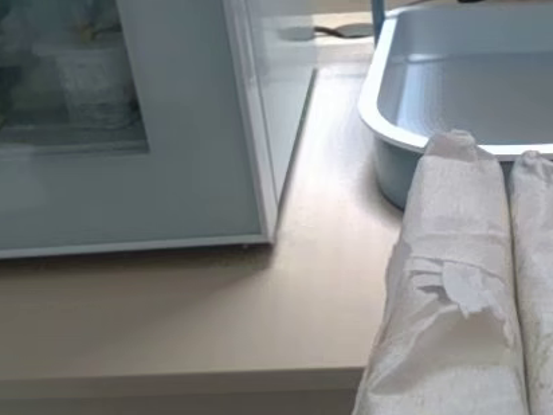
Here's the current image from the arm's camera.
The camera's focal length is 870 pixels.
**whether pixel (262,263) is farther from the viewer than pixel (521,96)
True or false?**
False

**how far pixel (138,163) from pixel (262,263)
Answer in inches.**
3.8 inches

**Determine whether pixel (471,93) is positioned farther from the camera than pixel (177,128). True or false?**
True

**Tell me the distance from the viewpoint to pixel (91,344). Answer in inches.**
20.0 inches

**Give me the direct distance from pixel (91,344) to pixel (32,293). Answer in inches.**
3.0 inches

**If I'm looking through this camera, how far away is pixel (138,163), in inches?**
21.2 inches

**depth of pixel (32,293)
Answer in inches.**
22.2 inches

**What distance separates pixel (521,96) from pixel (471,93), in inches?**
1.7 inches

